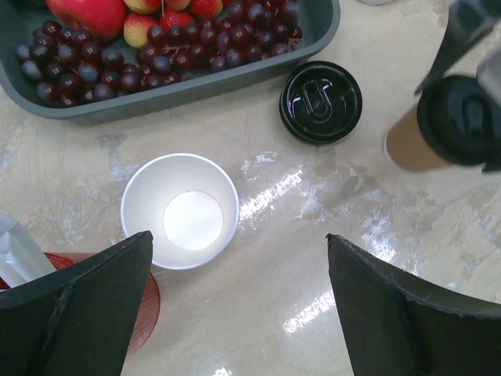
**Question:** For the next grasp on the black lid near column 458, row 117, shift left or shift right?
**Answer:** Going by the photo, right.

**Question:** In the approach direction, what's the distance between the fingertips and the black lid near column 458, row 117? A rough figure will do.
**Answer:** Estimated 14 centimetres.

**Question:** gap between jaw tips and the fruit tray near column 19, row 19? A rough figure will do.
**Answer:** roughly 38 centimetres

